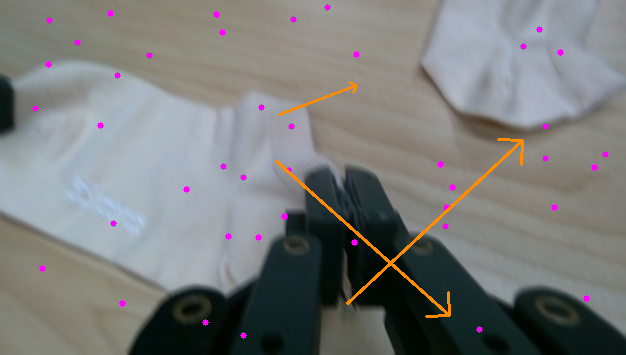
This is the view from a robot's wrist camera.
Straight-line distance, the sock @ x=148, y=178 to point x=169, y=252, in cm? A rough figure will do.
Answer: ~4 cm
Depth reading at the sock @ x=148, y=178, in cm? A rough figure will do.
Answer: ~13 cm
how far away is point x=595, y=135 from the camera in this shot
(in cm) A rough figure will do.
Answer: ~14 cm
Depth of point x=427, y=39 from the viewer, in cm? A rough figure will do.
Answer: ~18 cm
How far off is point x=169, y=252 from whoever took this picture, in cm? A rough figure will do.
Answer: ~10 cm
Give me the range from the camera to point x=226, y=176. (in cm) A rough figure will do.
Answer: ~12 cm
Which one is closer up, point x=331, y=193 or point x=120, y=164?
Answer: point x=331, y=193
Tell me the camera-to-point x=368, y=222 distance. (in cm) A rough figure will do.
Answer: ~7 cm
